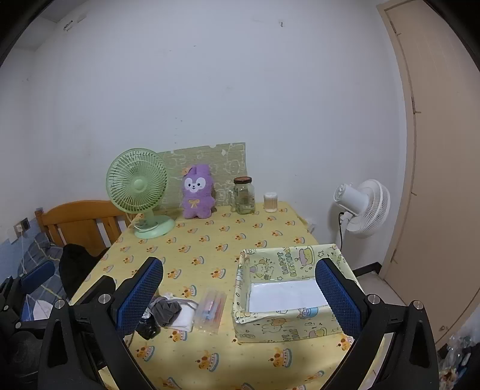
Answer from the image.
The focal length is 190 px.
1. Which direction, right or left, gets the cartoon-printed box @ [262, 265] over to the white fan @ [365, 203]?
right
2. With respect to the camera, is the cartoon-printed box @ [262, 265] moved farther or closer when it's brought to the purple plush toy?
farther
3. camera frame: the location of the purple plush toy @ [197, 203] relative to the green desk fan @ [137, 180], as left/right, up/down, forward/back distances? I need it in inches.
5.7 in to the right, then 2.7 in down, then 8.7 in forward
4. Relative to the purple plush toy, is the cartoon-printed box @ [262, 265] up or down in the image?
down
